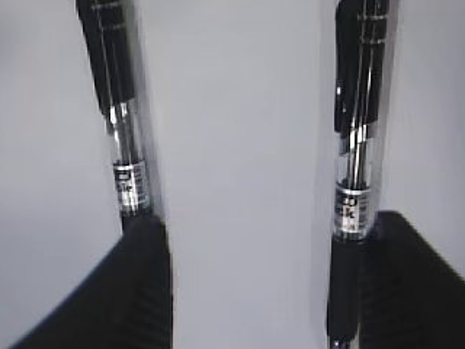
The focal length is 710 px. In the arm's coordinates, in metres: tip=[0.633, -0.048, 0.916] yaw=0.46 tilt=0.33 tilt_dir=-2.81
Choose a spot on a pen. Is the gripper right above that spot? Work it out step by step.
Pen: pixel (359, 12)
Where the gripper would land: (368, 42)
Gap right in the picture: about -0.004 m
Gap up in the picture: about 0.008 m
Picture right, in the arm's axes = (cos(yaw), sin(yaw)) = (cos(0.46), sin(0.46)) = (0.896, 0.444)
Picture up, in the arm's axes = (-sin(yaw), cos(yaw)) = (-0.444, 0.896)
Move = gap right * picture right + gap up * picture up = -0.004 * (0.896, 0.444) + 0.008 * (-0.444, 0.896) = (-0.007, 0.005) m
Goal = tip + move = (0.633, -0.048) + (-0.007, 0.005) = (0.626, -0.043) m
Distance to move = sqrt((-0.007)^2 + 0.005^2) = 0.009 m
Lined up (within 0.02 m)? 0.009 < 0.02, so yes
